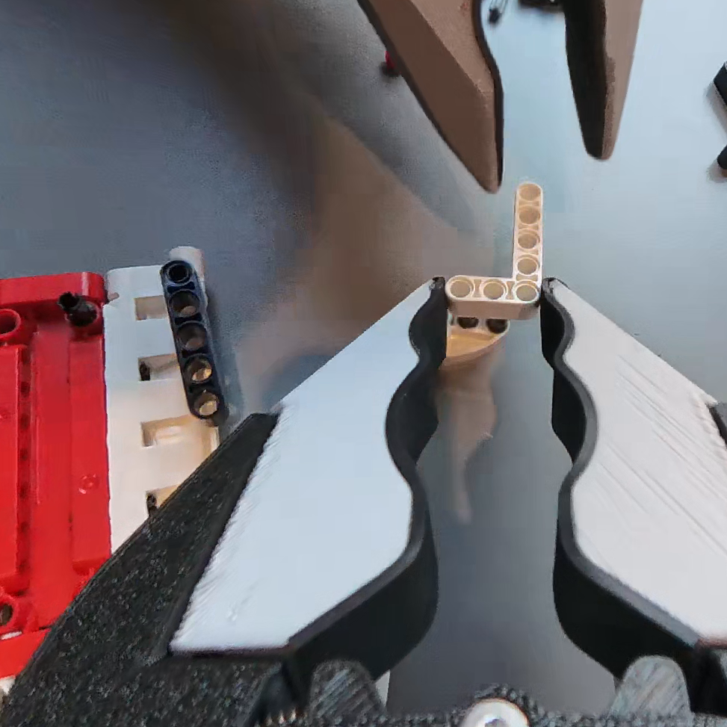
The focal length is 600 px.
Looking at this photo, what's the depth of point (661, 231) (centimeters)? Answer in a sentence.
Relative to the camera, point (661, 231) sits at a depth of 17.8 cm.
In this picture, how far from the camera is point (577, 284) (centimeters)? Answer in a sentence.
In this image, the depth of point (577, 284) is roughly 17.3 cm.
Looking at this photo, what's the depth of point (406, 157) (centimeters)? Answer in a sentence.
Judging by eye, point (406, 157) is 18.8 cm from the camera.
Give me the range from the camera to point (101, 547). Report lengths in centimeters. Answer in a sentence.
Judging by eye, point (101, 547) is 14.7 cm from the camera.
From where the camera stands, is point (451, 678) or point (99, 139) closer? Answer in a sentence.
Looking at point (451, 678) and point (99, 139), what sits nearer the lens is point (451, 678).
How far back from the lens is point (548, 349) (centimeters)? Answer in a sentence.
The camera depth at point (548, 349) is 12.8 cm.
Tell me how far it is between point (577, 284) and point (101, 547). Report lengths in centimeters. Answer in a sentence.
The distance of point (577, 284) from point (101, 547) is about 13.7 cm.
